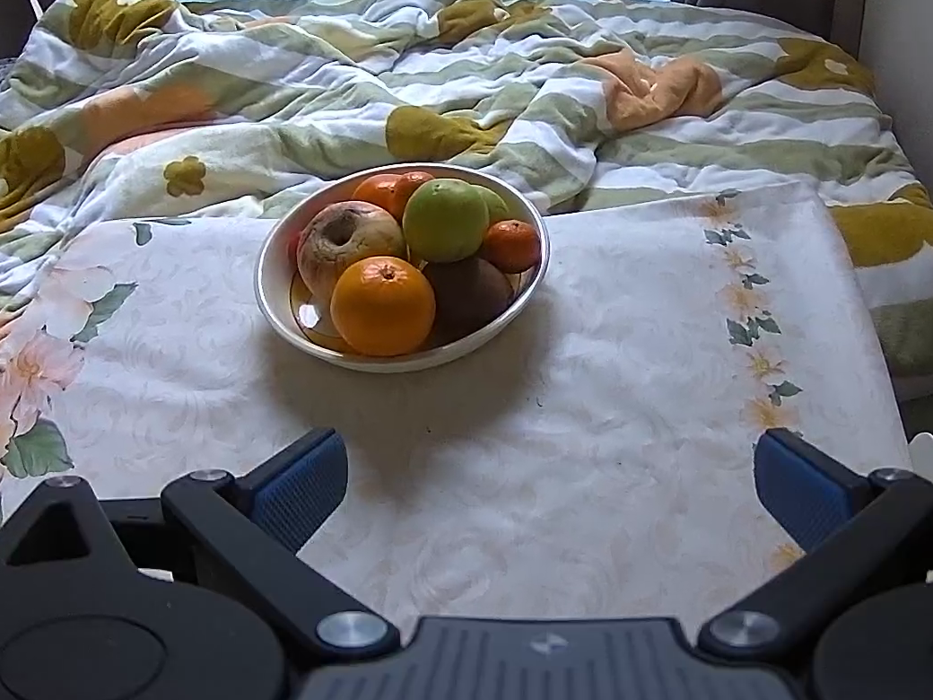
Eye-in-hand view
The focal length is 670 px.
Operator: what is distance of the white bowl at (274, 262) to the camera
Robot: 42.7 cm
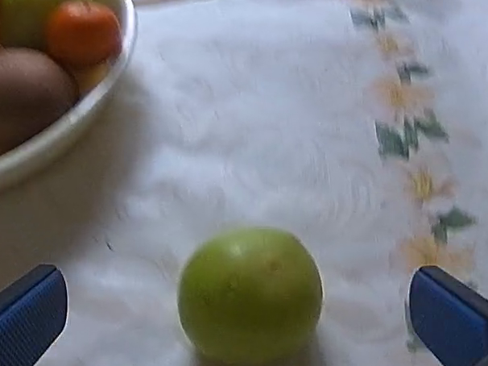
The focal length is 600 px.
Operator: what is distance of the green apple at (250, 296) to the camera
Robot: 18.5 cm
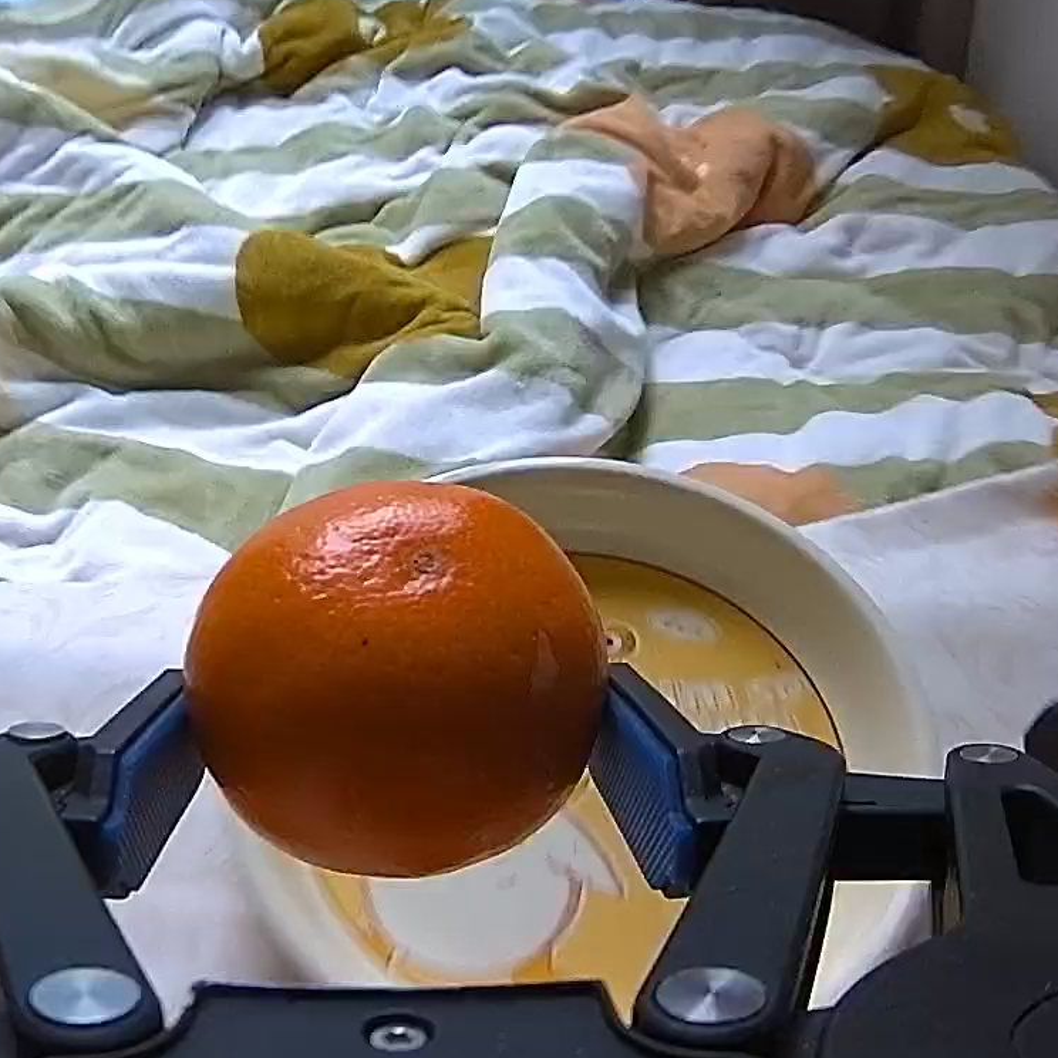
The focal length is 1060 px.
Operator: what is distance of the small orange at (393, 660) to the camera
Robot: 11.5 cm
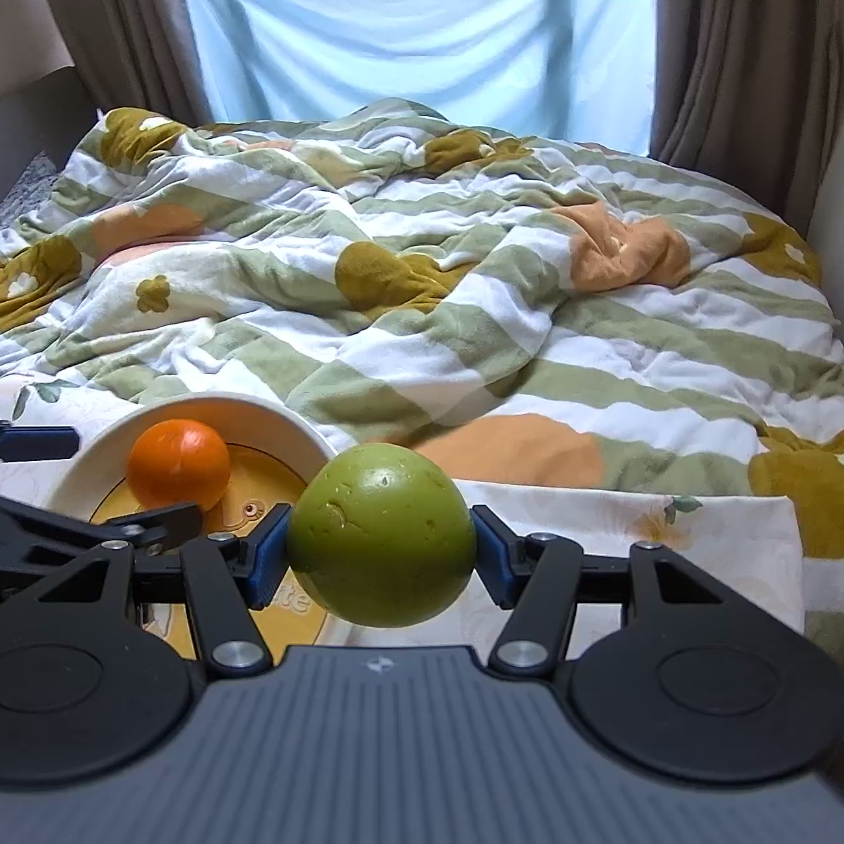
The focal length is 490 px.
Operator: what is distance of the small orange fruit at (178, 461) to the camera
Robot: 22.0 cm
